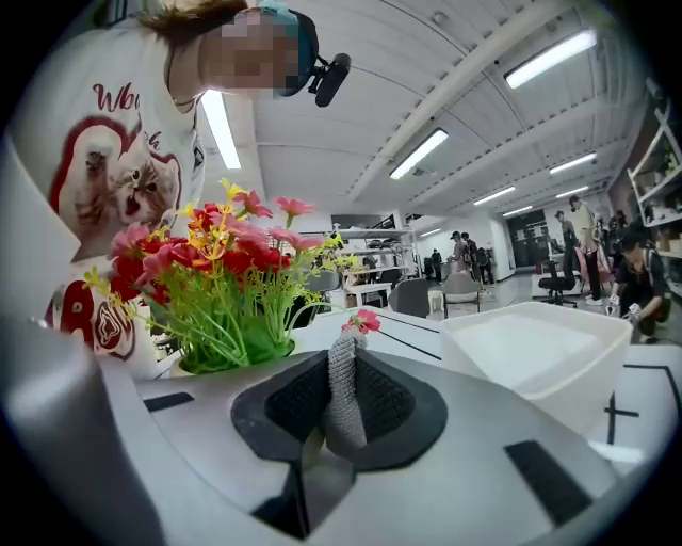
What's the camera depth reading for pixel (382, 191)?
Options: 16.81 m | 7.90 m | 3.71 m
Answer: 3.71 m
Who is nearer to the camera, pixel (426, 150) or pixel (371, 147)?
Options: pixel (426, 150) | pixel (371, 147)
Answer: pixel (426, 150)
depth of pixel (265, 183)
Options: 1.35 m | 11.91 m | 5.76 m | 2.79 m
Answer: 2.79 m
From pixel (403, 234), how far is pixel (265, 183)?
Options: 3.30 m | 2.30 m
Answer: 3.30 m
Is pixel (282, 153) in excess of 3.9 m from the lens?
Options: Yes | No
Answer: No
